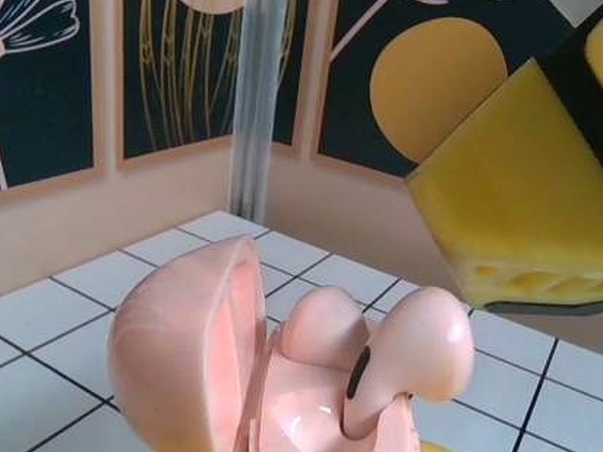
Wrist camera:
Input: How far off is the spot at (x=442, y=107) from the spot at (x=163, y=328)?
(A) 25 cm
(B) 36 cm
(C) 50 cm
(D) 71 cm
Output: D
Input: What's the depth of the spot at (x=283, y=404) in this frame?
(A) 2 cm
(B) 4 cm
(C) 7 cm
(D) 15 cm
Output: C
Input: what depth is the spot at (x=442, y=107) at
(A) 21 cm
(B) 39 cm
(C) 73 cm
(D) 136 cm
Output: C
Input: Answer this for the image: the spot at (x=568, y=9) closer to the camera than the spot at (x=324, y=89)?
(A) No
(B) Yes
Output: B
